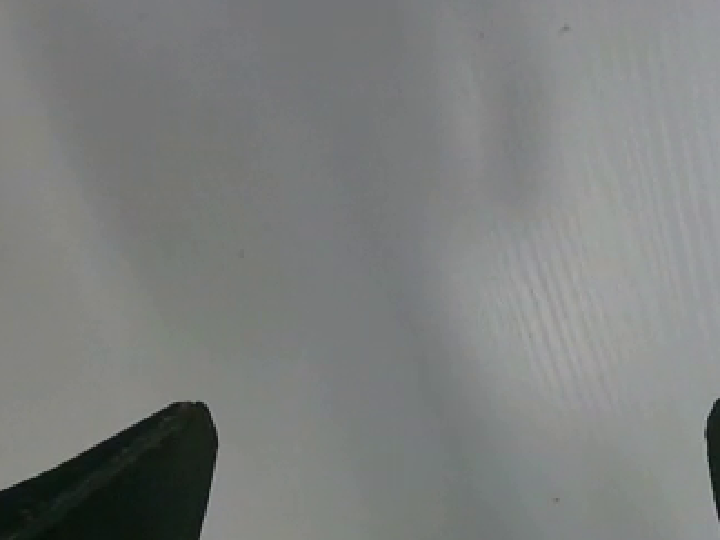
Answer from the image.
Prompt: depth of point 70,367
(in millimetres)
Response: 334 millimetres

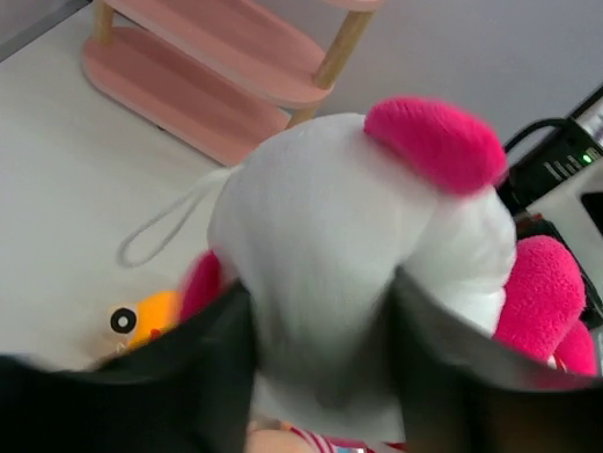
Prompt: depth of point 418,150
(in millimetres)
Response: 107 millimetres

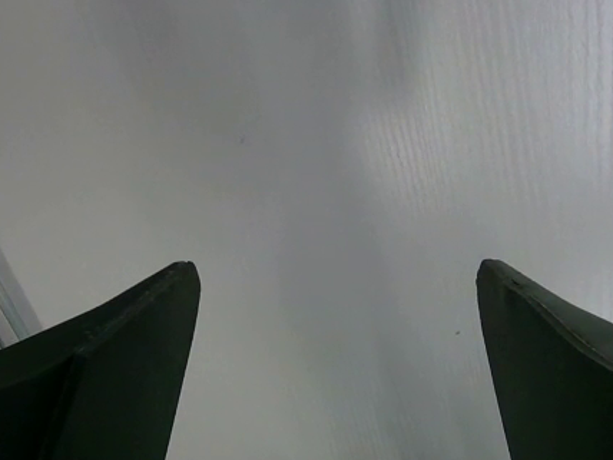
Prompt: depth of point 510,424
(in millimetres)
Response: 120 millimetres

